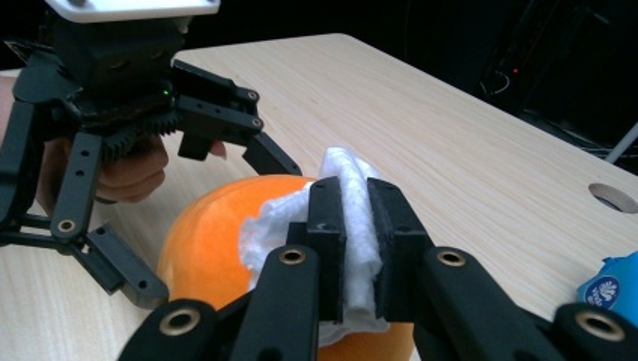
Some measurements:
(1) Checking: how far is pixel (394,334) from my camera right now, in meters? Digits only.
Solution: 0.094
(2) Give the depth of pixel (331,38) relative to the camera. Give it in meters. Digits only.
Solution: 0.670
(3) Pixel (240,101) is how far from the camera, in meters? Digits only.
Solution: 0.205
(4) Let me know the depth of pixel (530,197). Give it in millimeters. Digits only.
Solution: 342
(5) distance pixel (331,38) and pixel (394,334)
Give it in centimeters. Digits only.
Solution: 66.7
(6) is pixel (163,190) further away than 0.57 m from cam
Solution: No
